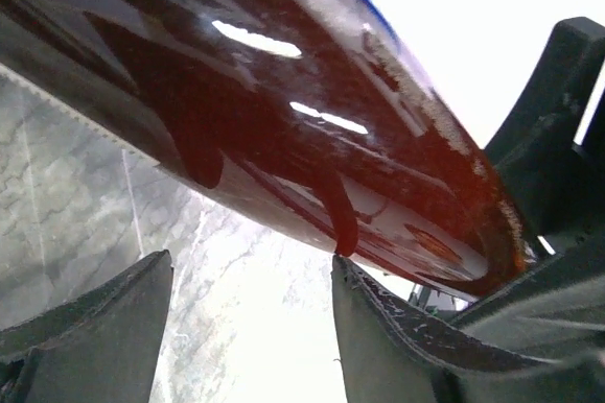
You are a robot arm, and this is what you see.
To be level with the bottle seen at (246, 92), the gripper must still advance 0.008 m.
